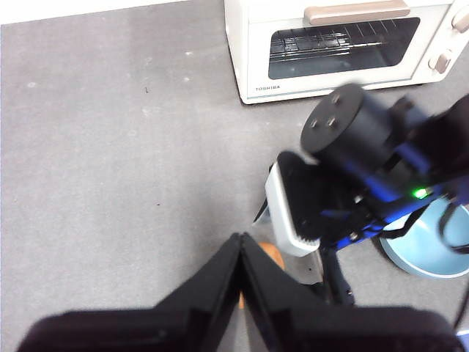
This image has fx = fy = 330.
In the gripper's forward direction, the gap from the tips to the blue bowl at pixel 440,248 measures 10.7 in.
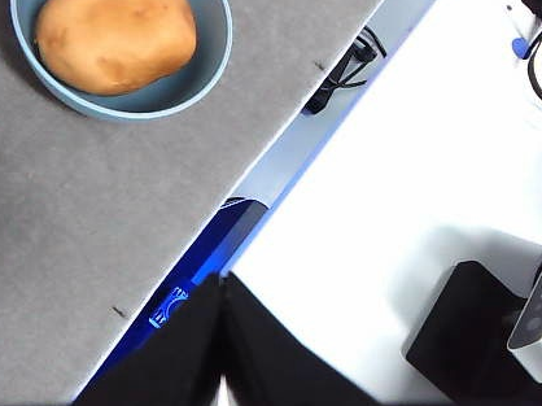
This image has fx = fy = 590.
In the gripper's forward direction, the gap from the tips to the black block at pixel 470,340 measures 9.0 in.
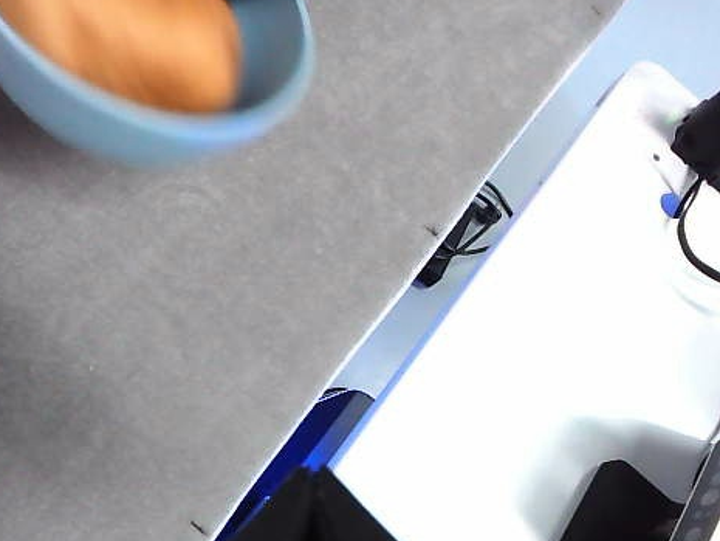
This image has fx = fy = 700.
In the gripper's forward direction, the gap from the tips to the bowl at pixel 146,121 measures 6.0 in.
